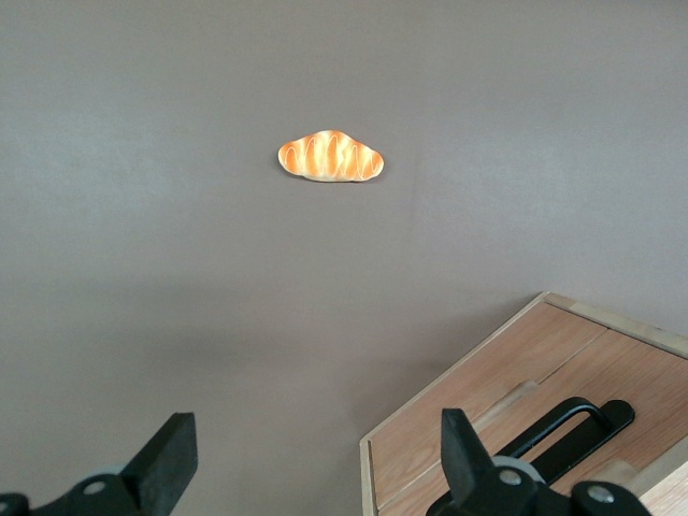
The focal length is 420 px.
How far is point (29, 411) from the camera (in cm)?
57.0
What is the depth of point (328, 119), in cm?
52.9
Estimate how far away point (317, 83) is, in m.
0.526
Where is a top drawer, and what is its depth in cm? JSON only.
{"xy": [646, 381], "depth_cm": 32.0}
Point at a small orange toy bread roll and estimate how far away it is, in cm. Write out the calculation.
Position in the image: (330, 158)
Edge pixels: (277, 156), (382, 156)
Apparent size = 382 - 277 = 105 px
Real size: about 13.2 cm
Depth = focal length * real size / apparent size = 420 * 13.2 / 105 = 52.8 cm
